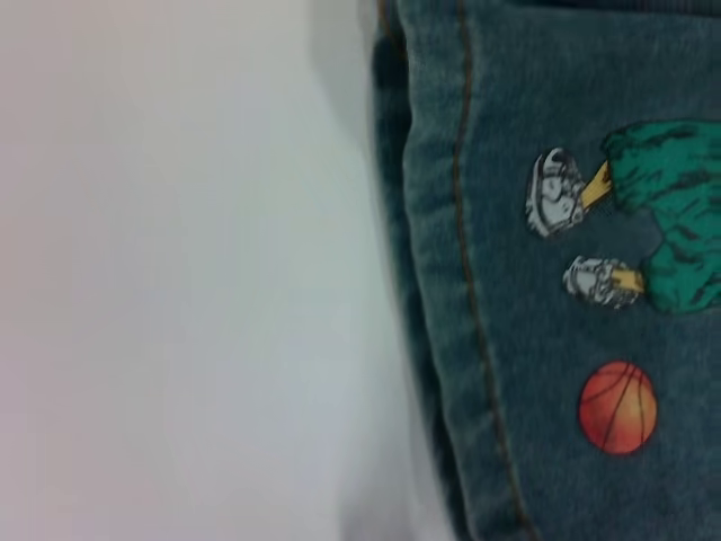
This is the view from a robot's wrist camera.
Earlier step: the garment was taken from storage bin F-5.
distance camera point 190,122
Measure in centimetres. Digits only.
18.0
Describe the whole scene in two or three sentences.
A piece of blue denim fabric with a stitched hem lies on a plain, pale surface. Printed on the denim is part of a figure in baggy green clothing and white-and-grey shoes, with an orange basketball nearby. The left side of the view is empty surface.
What distance separates point 492,471 from the camera in centimetres? Digits only.
20.1
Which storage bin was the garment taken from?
Bin F-5
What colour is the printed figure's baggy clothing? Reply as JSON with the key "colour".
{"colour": "green"}
What's the z-distance of the stitched hem at 451,282 from the camera in centimetres? Digits only.
19.8
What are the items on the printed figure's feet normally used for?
Shoes are worn to protect and support the feet.
Point 498,83 and point 669,481: which one is nearer to the camera?
point 498,83
